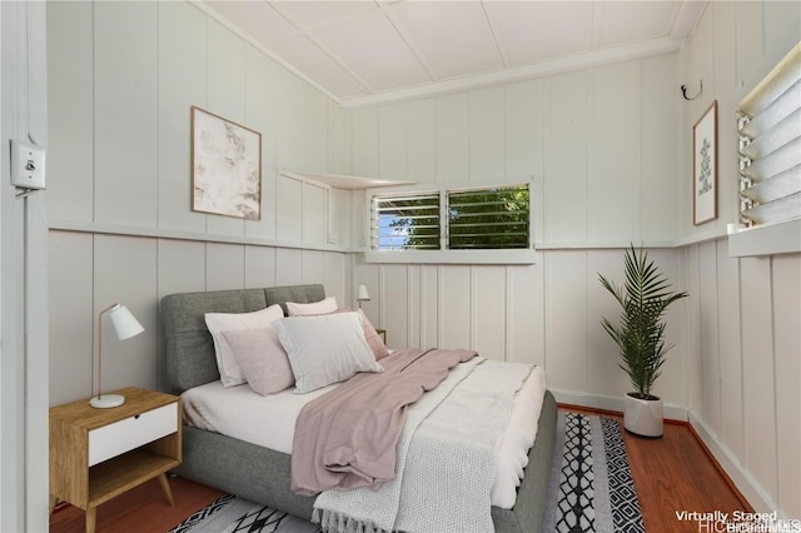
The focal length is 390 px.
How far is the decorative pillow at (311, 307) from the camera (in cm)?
292.2
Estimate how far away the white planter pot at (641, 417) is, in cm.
269.5
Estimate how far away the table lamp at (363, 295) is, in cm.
366.8
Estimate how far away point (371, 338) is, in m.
2.830
